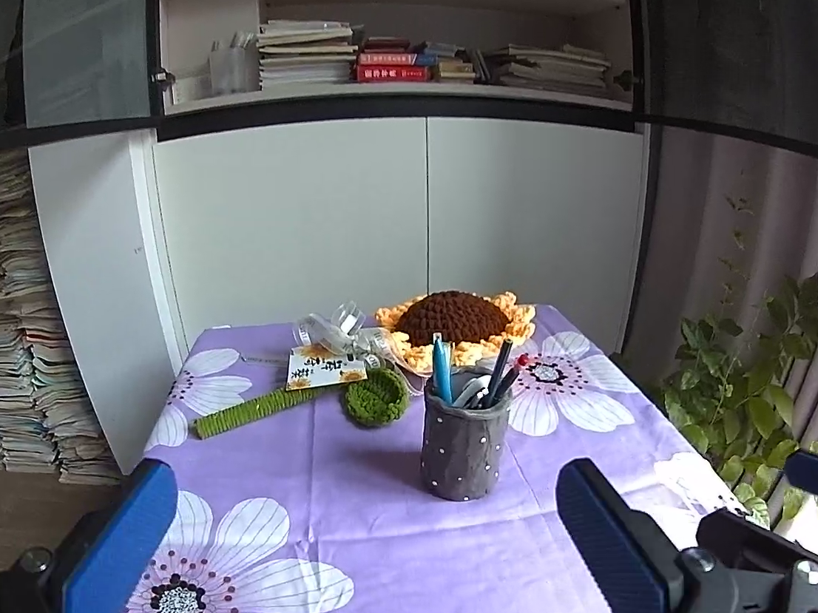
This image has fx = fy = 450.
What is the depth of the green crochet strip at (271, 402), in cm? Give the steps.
Physical size: about 14.3 cm
Edge pixels: (194, 431), (314, 387)
Apparent size = sqrt((314 - 194)^2 + (431 - 387)^2) = 128 px
Depth = focal length * physical size / apparent size = 450 * 14.3 / 128 = 50.3 cm
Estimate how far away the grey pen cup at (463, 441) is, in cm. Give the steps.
Physical size: about 6.8 cm
Edge pixels: (423, 439), (504, 445)
Apparent size = sqrt((504 - 423)^2 + (445 - 439)^2) = 81 px
Depth = focal length * physical size / apparent size = 450 * 6.8 / 81 = 37.8 cm
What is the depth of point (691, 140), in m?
0.769
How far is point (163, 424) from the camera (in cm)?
47.9
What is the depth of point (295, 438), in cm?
46.1
